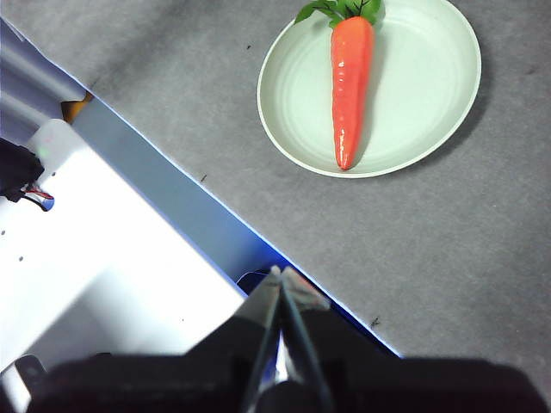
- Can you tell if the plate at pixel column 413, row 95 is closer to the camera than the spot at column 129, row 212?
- Yes
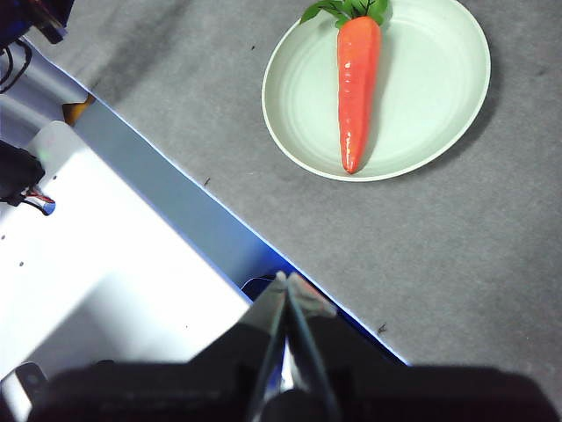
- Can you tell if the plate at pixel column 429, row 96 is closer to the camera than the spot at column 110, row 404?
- No
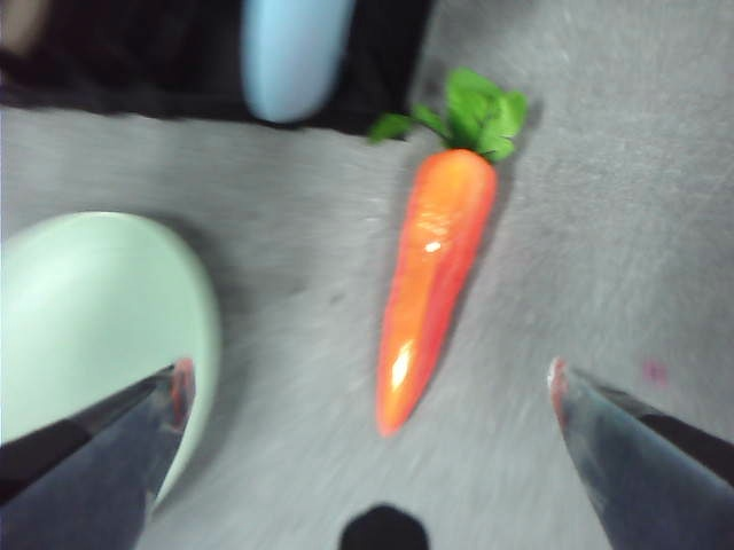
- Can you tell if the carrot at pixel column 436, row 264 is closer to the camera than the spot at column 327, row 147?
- Yes
